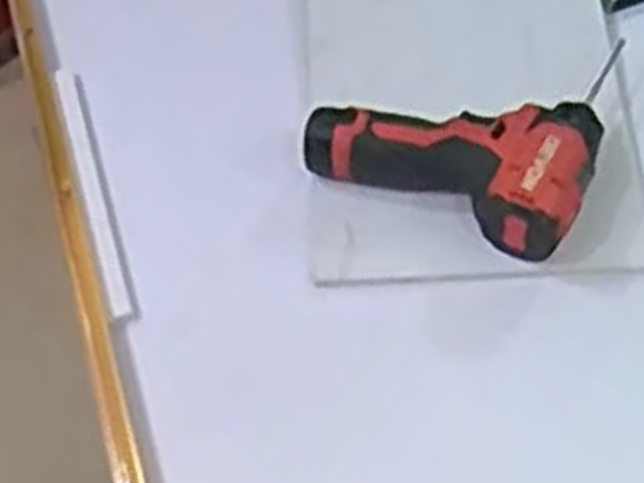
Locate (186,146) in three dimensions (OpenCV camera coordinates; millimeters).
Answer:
(-99, -70, 899)

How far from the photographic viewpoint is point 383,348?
79.0 centimetres

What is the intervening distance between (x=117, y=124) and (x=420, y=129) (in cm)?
23.5

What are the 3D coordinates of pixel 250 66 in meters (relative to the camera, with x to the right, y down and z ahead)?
(-0.055, -0.135, 0.940)

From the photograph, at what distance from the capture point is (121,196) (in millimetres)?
871

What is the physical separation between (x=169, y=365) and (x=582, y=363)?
26.2 cm

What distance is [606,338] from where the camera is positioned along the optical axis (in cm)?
78.2

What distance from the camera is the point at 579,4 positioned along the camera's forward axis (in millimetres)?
964

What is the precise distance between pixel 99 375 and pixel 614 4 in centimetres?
49.6

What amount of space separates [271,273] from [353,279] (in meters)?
0.055

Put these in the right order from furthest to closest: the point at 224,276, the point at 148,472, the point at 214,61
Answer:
the point at 214,61 > the point at 224,276 > the point at 148,472

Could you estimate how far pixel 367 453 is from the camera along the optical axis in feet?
2.456

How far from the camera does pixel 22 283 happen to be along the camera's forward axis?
1.902 meters

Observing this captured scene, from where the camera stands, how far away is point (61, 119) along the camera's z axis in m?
0.925

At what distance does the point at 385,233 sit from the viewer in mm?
841

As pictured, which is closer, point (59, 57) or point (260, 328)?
point (260, 328)

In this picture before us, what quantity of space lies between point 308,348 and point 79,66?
1.050 feet

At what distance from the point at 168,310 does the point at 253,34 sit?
26.4 centimetres

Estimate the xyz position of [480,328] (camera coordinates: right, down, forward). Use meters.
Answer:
(0.102, 0.056, 0.793)

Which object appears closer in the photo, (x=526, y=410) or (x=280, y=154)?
(x=526, y=410)

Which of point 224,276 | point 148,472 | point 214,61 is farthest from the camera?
point 214,61

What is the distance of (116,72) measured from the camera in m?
0.948
